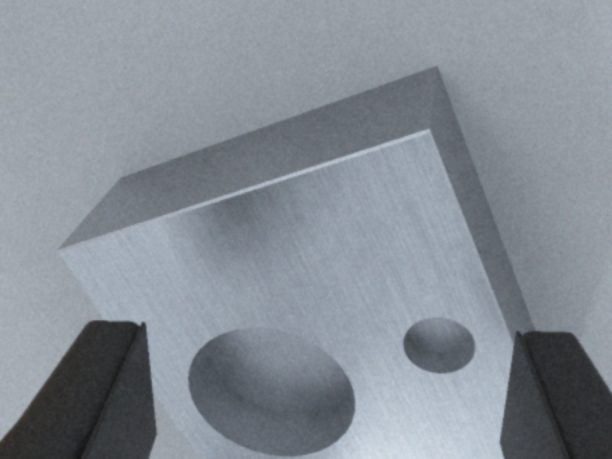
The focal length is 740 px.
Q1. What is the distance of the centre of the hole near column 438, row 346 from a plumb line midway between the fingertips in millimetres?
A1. about 20 mm

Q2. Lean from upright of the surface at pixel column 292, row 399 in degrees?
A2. about 90 degrees

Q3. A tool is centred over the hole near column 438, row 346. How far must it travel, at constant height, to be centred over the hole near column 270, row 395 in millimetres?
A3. about 40 mm

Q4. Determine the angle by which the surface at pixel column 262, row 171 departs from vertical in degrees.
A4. about 0 degrees

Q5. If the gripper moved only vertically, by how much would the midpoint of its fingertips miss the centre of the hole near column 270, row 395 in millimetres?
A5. about 31 mm

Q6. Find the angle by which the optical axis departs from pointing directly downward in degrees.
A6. about 33 degrees

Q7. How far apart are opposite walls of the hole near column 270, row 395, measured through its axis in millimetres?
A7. about 37 mm

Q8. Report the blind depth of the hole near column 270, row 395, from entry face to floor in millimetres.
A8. about 14 mm

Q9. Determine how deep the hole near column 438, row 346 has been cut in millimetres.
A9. about 6 mm

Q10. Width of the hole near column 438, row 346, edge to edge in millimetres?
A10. about 14 mm

